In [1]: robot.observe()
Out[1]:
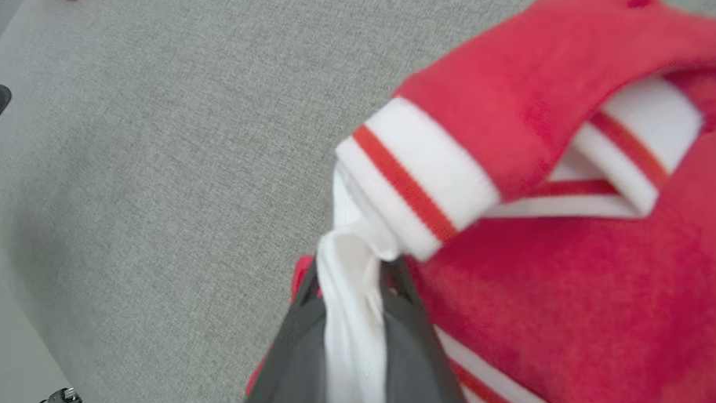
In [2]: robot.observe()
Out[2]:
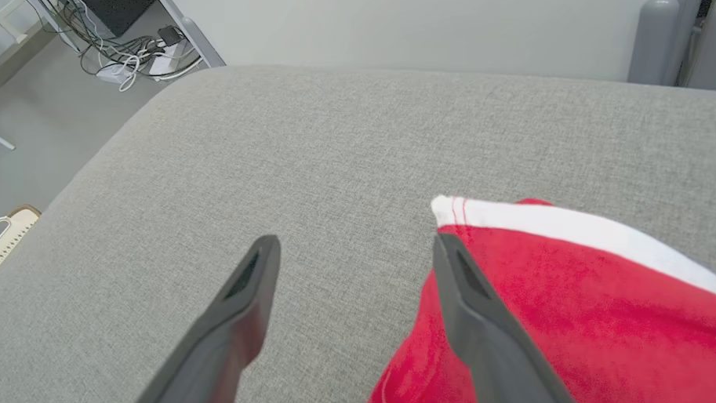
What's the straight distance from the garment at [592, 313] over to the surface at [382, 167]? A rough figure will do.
~156 mm
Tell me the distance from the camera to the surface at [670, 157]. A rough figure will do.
~210 mm
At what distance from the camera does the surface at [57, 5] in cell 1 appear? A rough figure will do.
~355 mm
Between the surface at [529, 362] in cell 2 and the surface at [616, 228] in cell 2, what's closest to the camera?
The surface at [529, 362] in cell 2
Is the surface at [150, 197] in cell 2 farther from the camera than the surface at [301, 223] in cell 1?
Yep
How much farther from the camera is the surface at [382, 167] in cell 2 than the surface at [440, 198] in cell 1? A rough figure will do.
210 mm
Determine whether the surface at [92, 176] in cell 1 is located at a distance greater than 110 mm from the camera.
Yep
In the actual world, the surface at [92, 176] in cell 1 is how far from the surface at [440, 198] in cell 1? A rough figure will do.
~254 mm
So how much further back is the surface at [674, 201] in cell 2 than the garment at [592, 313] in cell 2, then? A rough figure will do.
~27 mm
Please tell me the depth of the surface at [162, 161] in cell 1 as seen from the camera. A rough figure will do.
~215 mm
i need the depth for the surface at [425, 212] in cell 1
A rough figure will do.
~67 mm
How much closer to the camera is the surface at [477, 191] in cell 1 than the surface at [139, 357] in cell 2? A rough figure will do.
179 mm
